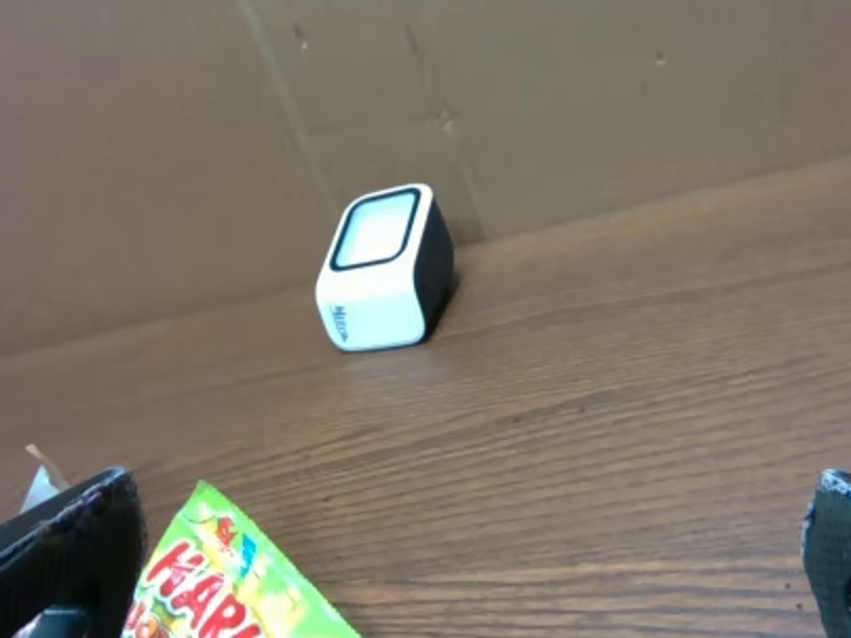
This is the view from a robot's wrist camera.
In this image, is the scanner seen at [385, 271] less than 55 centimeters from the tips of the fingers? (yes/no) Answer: Yes
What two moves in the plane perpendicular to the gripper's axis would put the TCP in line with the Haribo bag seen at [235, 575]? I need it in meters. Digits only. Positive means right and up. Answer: (-0.112, -0.201)
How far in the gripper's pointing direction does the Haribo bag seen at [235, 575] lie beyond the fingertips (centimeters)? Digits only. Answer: 15.8
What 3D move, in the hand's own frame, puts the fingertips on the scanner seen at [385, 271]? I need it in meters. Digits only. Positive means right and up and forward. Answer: (-0.068, -0.156, 0.396)
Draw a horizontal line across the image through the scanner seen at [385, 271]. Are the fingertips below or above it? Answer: Below
